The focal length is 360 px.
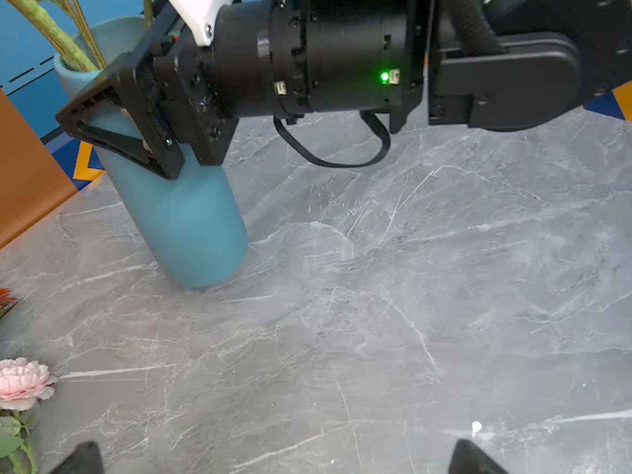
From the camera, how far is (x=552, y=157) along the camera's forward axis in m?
0.51

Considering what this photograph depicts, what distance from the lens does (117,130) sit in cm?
22.3

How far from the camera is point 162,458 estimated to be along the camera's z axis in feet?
1.00

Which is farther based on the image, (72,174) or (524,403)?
(72,174)

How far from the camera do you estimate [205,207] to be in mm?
300

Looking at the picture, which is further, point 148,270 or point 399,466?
point 148,270

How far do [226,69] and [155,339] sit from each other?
297 mm

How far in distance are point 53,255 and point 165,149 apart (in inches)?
14.92

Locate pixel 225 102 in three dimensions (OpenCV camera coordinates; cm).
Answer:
(-5.4, -7.2, 20.5)

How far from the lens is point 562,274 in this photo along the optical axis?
15.95 inches

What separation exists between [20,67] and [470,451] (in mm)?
605

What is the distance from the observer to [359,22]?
177mm

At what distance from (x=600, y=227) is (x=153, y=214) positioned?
476 mm

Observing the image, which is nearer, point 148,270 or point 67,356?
point 67,356

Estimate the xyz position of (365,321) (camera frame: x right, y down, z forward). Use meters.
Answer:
(0.050, 0.085, 0.381)

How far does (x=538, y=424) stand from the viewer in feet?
1.05

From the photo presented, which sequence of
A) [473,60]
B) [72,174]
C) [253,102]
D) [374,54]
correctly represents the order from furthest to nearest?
[72,174]
[253,102]
[374,54]
[473,60]

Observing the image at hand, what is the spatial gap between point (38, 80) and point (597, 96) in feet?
1.95

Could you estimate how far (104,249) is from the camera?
0.46 m

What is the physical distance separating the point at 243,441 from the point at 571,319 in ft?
1.10

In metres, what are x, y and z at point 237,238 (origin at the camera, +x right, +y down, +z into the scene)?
(-0.080, 0.002, 0.350)

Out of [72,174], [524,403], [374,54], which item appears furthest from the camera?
[72,174]

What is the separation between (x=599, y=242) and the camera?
1.400 feet
